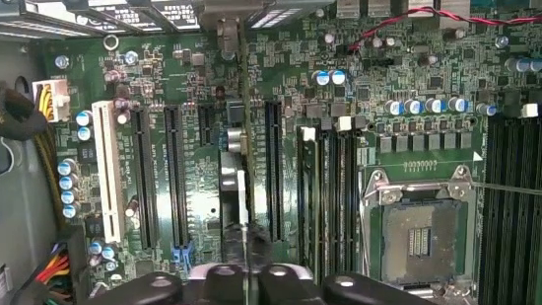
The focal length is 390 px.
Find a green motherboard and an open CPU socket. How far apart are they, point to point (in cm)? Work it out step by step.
Green motherboard: pixel (375, 146), depth ~ 24.7 cm
Open CPU socket: pixel (419, 239), depth ~ 25.6 cm
Offset in the image plane ~ 7.0 cm
Depth offset = 25.6 - 24.7 = 0.9 cm
Straight-line distance = sqrt(offset in the image plane**2 + depth offset**2) = sqrt(7.0**2 + 0.9**2) = 7.1 cm
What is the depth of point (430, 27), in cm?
23.6
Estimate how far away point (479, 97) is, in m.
0.243
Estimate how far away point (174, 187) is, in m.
0.246
